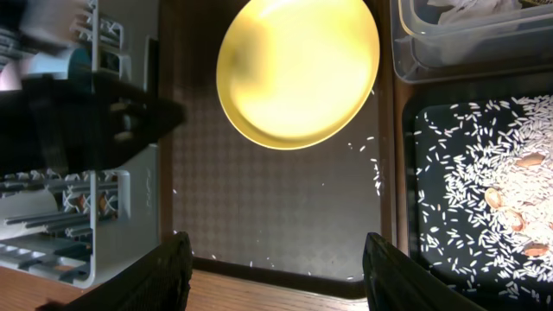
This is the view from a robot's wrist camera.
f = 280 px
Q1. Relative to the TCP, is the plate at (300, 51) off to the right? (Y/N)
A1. Y.

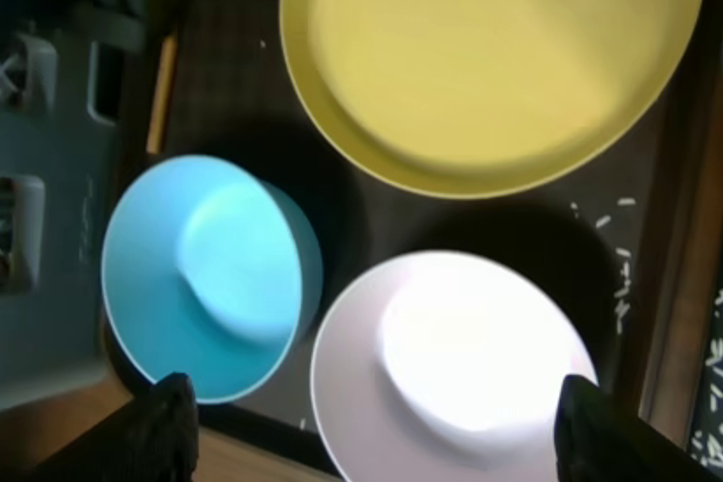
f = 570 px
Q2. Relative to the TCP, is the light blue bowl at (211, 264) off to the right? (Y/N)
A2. N.

